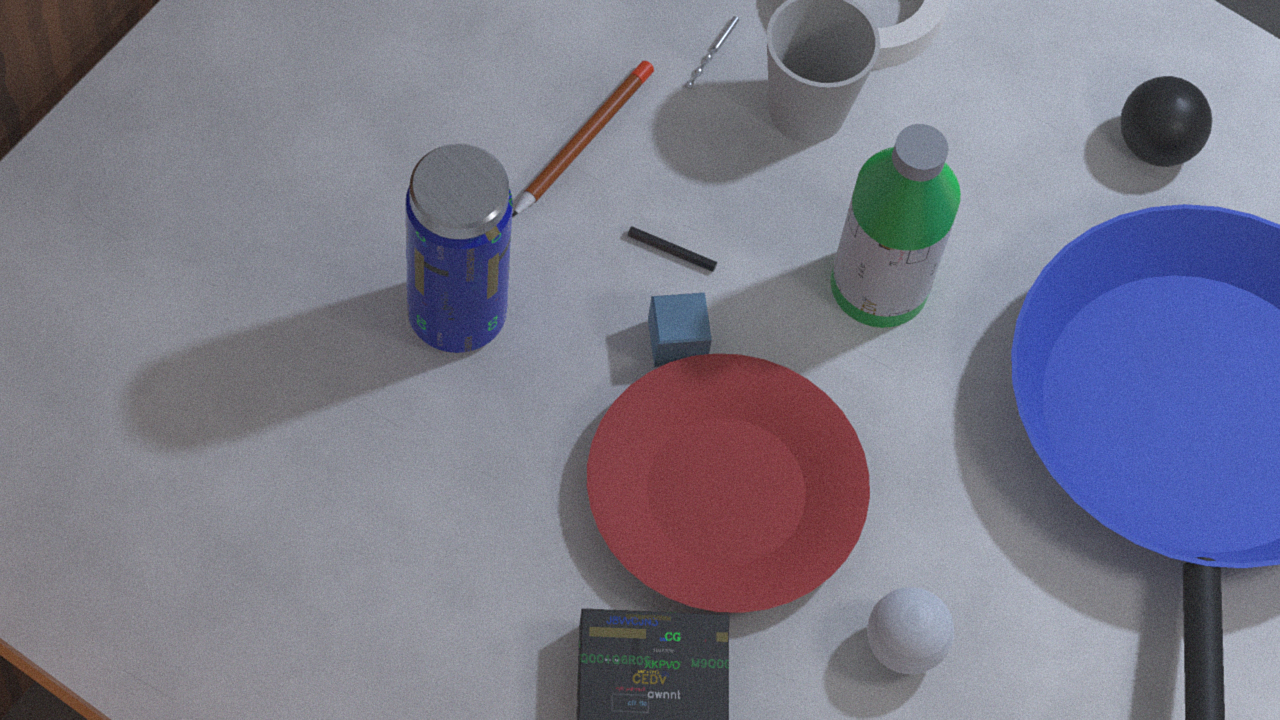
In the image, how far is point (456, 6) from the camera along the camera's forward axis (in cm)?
173.0

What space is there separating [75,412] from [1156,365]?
25.50 inches

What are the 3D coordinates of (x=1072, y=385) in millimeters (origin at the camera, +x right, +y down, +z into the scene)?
(261, 15, 1631)

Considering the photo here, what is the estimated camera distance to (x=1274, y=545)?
5.190ft

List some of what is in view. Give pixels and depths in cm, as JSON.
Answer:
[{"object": "bottle", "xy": [896, 229], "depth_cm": 154.4}, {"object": "pen", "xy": [584, 136], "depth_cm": 168.1}]

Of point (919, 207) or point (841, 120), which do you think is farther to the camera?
point (841, 120)

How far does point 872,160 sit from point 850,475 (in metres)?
0.18

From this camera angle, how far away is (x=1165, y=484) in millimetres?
1605

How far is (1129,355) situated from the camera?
5.391 feet

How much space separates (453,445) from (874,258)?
0.27 metres

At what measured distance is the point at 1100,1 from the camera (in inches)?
69.57

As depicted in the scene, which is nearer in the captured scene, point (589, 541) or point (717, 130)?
point (589, 541)

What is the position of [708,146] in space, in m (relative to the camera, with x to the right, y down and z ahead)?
(0.043, -0.134, 1.695)

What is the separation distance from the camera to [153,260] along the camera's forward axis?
1.63 metres

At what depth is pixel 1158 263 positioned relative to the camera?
166.5 cm

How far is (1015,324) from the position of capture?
1.65 m

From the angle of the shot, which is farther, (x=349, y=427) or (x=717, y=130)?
(x=717, y=130)

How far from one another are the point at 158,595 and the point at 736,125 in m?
0.47
